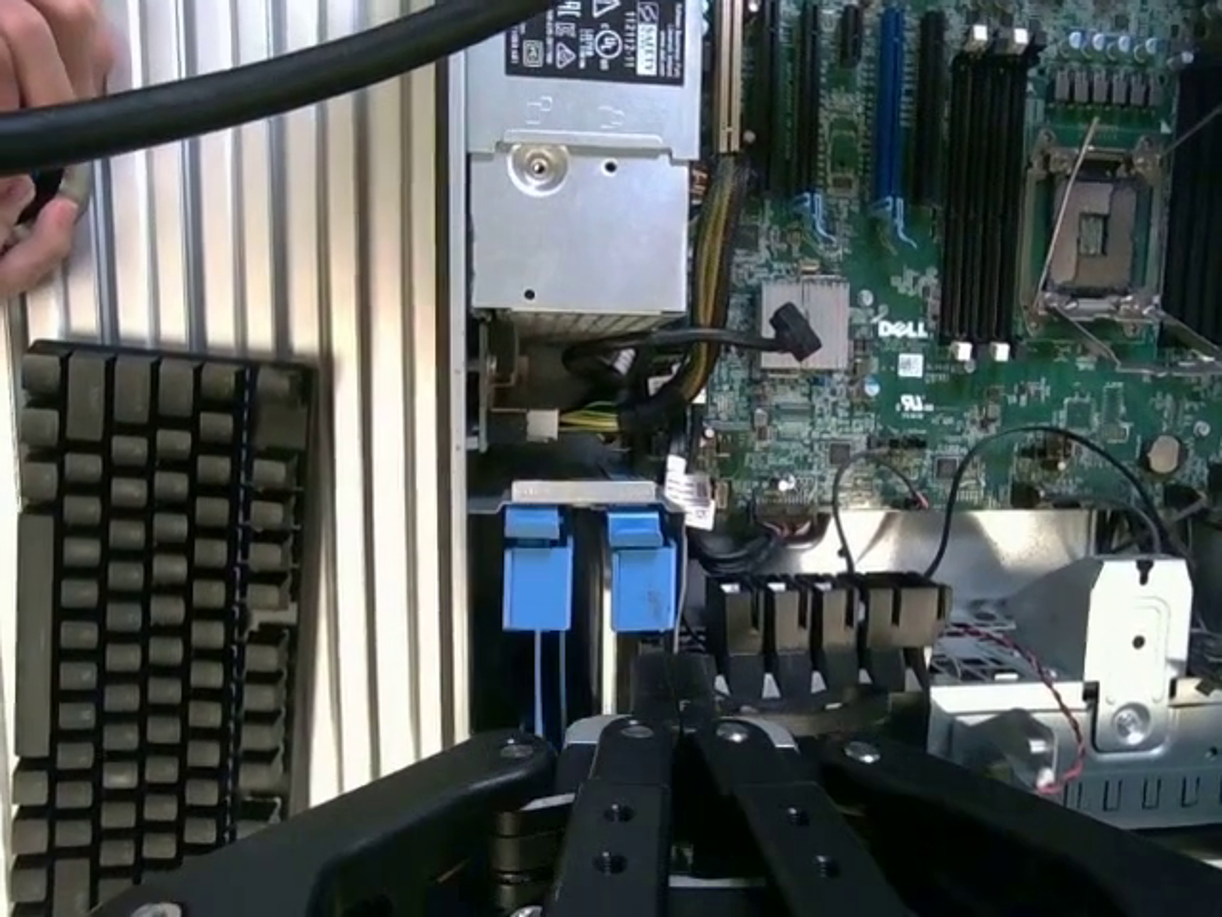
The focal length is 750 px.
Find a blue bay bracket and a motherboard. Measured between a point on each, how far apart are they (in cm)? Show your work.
Blue bay bracket: at (642, 553), depth ≈ 23.8 cm
Motherboard: at (982, 201), depth ≈ 37.9 cm
Offset across the image ≈ 24.2 cm
Depth offset = 37.9 - 23.8 = 14.1 cm
Straight-line distance = √(offset across the image² + depth offset²) = √(24.2² + 14.1²) = 28.0 cm
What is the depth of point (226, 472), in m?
0.340
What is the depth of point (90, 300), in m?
0.360
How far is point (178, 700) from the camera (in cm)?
35.0
